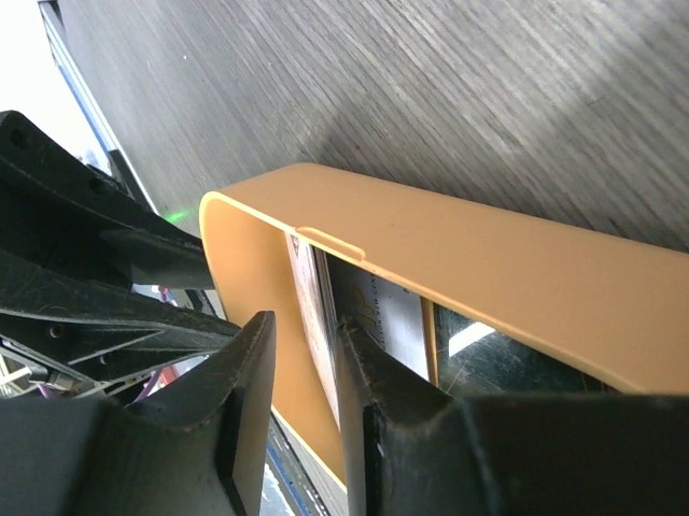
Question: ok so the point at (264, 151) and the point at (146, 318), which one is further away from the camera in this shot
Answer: point at (264, 151)

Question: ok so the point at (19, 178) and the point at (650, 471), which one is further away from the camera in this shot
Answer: point at (19, 178)

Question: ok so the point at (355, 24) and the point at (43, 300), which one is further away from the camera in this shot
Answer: point at (43, 300)

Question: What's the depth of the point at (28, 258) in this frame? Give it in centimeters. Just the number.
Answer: 18.0

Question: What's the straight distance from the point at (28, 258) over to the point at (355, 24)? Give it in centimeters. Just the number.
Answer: 15.5

